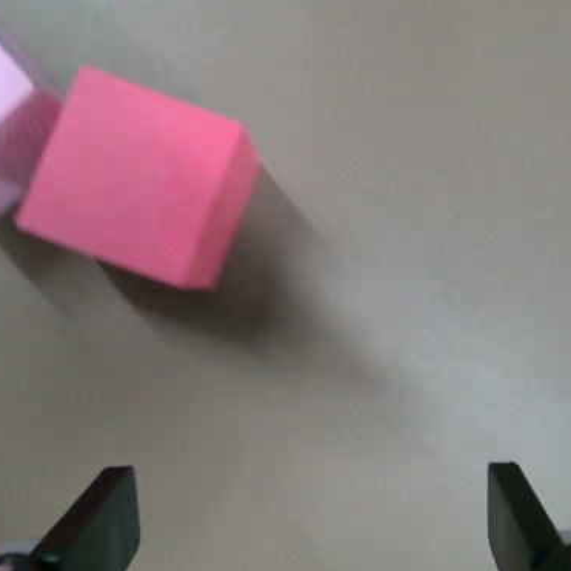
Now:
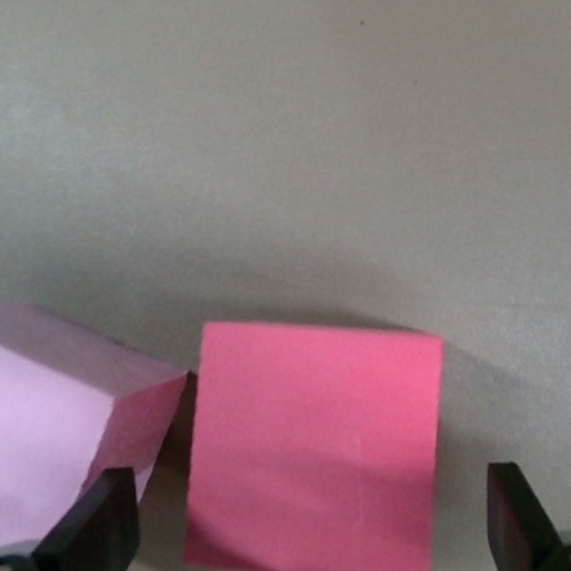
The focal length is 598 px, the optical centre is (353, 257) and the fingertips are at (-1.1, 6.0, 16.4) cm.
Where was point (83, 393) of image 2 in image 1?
[14, 71]
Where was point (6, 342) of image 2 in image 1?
out of view
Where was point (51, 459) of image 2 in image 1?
out of view
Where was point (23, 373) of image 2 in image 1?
out of view
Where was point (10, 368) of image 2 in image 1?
out of view
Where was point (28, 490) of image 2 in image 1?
out of view
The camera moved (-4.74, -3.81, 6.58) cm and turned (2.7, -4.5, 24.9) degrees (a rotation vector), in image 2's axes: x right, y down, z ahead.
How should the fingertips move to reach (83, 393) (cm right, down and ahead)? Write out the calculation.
Same point in image 1: (14, 71)
Lens distortion: small
With the camera's turn undone = (14, 71) rotated by (-2.7, 4.5, -24.9) degrees = (37, 249)
Shift in y = 249 - 393 = -144 px
Pixels from centre = 249 - 257 = -8 px
Depth = (focal length · move down - pixels from centre · move ahead) / shift = (598 · (-3.81) - (-8) · 6.58) / (-144) = (-2278.38 - (-52.64)) / (-144) = -2225.74 / (-144) = 15.5 cm
Right of the camera = (x - centre x) · depth / focal length = (83 - 353) · 15.5 / 598 = -7.0 cm
Down from the camera = (y - centre y) · depth / focal length = (393 - 257) · 15.5 / 598 = 3.5 cm
Offset = (right, down, depth) - fingertips = (-7.0, 3.5, 15.5) - (-1.1, 6.0, 16.4) = (-5.9, -2.5, -0.9) cm
Between the fingers? no
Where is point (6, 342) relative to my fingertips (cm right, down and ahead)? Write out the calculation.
Same point in image 1: out of view, so can't triangulate
Depth by eye ≈ 15.4 cm
Right of the camera = (x - centre x) · depth / focal length = (6 - 353) · 15.4 / 598 = -8.9 cm
Down from the camera = (y - centre y) · depth / focal length = (342 - 257) · 15.4 / 598 = 2.2 cm
Offset = (right, down, depth) - fingertips = (-8.9, 2.2, 15.4) - (-1.1, 6.0, 16.4) = (-7.8, -3.8, -1.0) cm
Between the fingers? no
